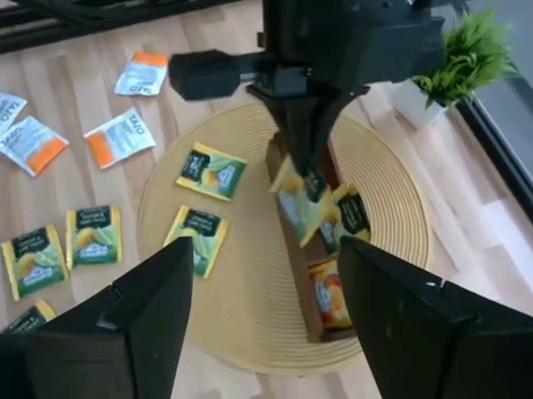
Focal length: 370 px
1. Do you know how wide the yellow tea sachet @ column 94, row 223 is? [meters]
approx. 0.064 m
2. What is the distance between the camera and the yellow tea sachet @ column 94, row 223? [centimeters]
approx. 45.9 cm
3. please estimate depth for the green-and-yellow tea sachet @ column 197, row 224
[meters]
approx. 0.459 m
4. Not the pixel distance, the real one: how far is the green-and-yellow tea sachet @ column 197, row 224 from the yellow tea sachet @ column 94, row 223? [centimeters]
approx. 12.9 cm
